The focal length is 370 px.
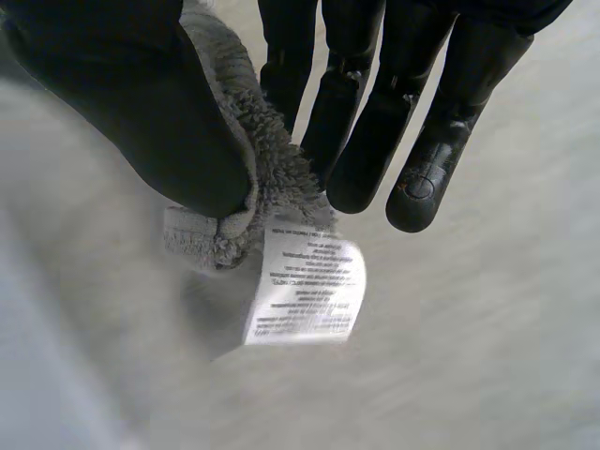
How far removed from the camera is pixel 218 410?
1.740 feet

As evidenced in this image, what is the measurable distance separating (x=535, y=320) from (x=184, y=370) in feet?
1.723

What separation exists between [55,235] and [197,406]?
34.1 centimetres

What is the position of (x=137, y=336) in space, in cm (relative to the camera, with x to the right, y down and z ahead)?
(-23.8, 17.0, 54.8)

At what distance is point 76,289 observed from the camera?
56.0 cm

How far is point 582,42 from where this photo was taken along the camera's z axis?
610 mm

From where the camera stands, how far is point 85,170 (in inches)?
23.16

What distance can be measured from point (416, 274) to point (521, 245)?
169 mm

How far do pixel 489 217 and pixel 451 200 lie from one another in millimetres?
64

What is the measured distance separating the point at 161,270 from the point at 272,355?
0.211 m

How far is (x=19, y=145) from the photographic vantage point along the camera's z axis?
59.6cm

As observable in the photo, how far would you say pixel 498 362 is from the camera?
1.756ft

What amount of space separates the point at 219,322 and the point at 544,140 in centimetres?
58.3

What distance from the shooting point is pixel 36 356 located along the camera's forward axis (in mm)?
502

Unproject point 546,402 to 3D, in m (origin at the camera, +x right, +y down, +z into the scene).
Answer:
(0.359, 0.260, 0.526)

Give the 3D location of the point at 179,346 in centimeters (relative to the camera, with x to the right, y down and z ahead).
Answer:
(-17.3, 18.4, 54.5)

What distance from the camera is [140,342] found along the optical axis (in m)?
0.546

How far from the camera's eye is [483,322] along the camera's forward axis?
0.544 meters
